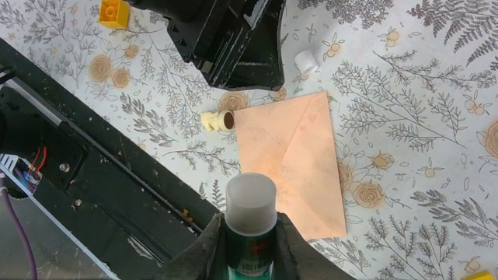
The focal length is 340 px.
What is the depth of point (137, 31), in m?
0.458
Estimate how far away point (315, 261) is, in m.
0.090
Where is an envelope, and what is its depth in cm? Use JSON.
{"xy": [287, 152], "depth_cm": 38.5}
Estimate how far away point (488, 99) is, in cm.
32.8
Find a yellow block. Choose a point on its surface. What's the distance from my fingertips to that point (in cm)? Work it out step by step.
Where the fingertips would meet: at (250, 221), depth ≈ 14.9 cm
Yellow block: at (115, 8), depth ≈ 44.7 cm
Ahead = object depth − fingertip depth = 44.7 − 14.9 = 29.8 cm
Right of the fingertips ≈ -18.3 cm
Down from the fingertips ≈ -24.8 cm
Total distance = √(ahead² + right² + down²) = √(29.8² + (-18.3)² + (-24.8)²) = 42.9 cm
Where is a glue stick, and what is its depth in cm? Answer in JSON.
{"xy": [250, 215], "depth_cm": 11.4}
